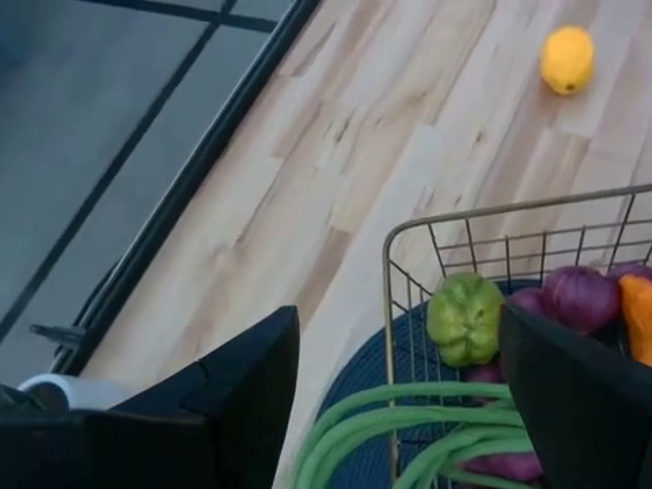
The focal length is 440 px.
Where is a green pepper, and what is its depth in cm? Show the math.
Pixel: (463, 317)
Opposite edges: (458, 367), (468, 272)
Span in pixels = sqrt((468 - 458)^2 + (367 - 272)^2) = 96 px
Actual span: about 6.7 cm
Depth = focal length * actual span / span in pixels = 440 * 6.7 / 96 = 30.7 cm
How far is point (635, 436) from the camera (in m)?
0.061
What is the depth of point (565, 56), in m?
0.421
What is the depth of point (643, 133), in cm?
41.2
